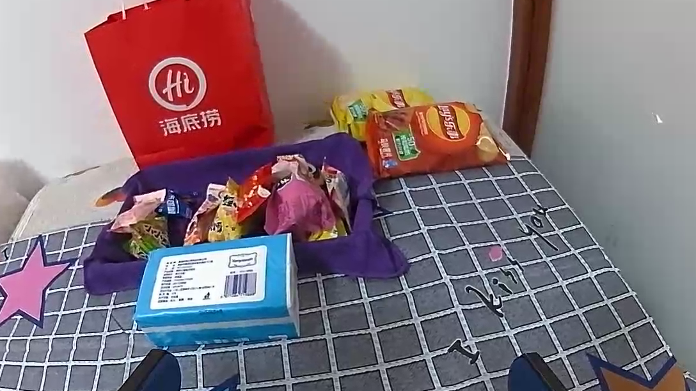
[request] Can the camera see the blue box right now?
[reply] Yes
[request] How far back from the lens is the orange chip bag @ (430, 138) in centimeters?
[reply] 51.3
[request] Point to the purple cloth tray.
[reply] (370, 254)
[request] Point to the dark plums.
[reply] Dark plums not found
